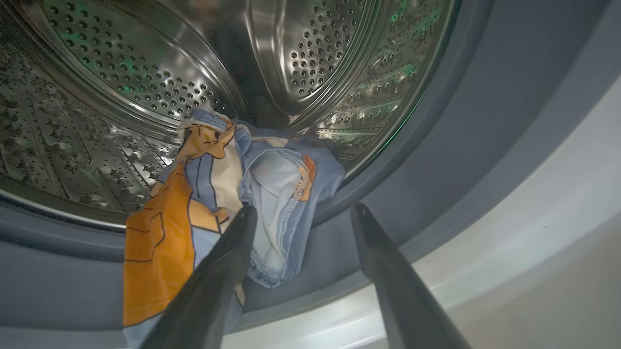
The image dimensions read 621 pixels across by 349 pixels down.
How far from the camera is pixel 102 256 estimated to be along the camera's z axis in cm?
15.7

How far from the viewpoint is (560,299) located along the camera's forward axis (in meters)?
0.128

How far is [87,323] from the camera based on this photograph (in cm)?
12.3

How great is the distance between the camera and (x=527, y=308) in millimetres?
138

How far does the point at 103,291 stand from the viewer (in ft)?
0.463

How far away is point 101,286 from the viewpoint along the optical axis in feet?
0.467
